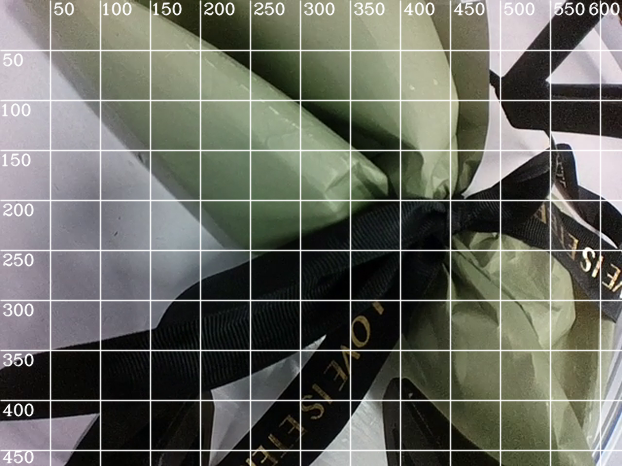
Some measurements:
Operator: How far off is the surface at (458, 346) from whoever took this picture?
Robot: roughly 8.4 cm
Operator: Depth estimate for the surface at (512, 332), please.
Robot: roughly 7.6 cm
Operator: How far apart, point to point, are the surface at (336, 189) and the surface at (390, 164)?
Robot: roughly 1.9 cm
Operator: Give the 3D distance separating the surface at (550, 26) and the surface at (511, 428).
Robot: roughly 11.6 cm
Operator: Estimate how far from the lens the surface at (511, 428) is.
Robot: roughly 7.0 cm
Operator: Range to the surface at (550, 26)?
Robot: roughly 6.4 cm
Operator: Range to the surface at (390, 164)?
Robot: roughly 9.0 cm
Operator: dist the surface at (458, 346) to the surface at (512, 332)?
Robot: roughly 1.6 cm
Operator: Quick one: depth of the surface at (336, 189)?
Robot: roughly 8.5 cm
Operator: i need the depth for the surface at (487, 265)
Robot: roughly 9.0 cm
